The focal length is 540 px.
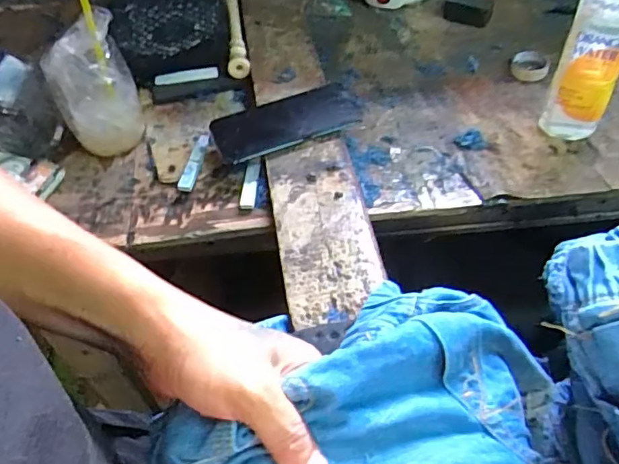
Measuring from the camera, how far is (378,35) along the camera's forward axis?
79.2 cm

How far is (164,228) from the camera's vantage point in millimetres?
584

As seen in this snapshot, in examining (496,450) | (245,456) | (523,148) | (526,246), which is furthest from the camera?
(526,246)

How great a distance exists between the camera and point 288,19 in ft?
2.545

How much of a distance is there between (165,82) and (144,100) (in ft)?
0.121

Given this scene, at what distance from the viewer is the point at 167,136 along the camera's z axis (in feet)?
2.184

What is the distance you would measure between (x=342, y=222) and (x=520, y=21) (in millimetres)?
492

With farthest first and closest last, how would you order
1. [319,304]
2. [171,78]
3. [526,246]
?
1. [526,246]
2. [171,78]
3. [319,304]

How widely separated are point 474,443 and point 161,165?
0.458 m

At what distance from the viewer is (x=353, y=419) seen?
1.002 ft

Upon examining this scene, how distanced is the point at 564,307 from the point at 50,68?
0.554 m

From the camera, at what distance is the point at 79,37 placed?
0.573 m

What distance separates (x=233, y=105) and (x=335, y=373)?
1.585 ft

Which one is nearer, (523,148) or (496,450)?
(496,450)

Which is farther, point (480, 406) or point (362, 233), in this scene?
point (362, 233)

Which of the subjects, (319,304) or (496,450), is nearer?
(496,450)

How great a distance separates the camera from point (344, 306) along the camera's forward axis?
1.578ft

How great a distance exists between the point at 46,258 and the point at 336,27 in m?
0.630

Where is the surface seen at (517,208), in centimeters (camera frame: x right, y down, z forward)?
(23.8, -2.7, 61.6)

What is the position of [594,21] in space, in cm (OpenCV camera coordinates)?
(28.2, -20.9, 53.1)

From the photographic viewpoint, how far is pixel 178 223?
1.918 ft

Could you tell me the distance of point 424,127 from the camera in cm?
66.6

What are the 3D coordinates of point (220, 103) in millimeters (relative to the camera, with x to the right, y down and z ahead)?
(-117, -168, 702)
